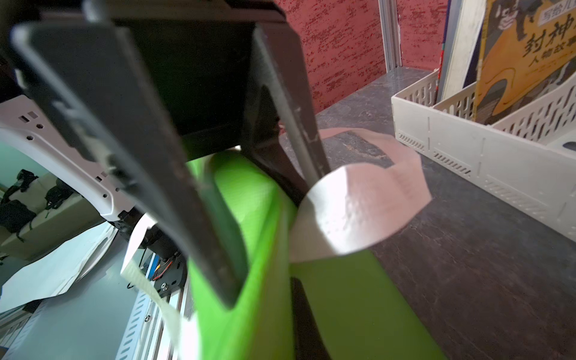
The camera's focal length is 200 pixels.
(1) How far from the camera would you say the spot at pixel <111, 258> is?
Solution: ~55.6 cm
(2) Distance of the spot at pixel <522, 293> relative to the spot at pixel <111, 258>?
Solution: ~80.1 cm
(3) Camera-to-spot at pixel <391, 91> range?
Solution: ~55.4 cm
